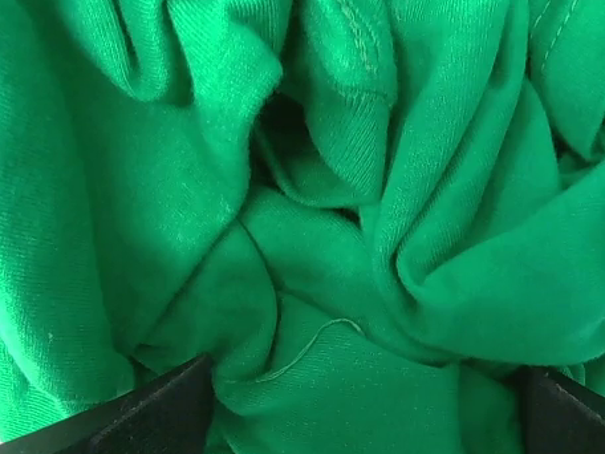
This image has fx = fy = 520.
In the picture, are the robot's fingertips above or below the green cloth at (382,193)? The robot's fingertips appear below the green cloth at (382,193) in the picture.
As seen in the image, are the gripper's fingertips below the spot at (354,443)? No.
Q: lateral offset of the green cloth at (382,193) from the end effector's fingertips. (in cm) Should be 0.5cm right.
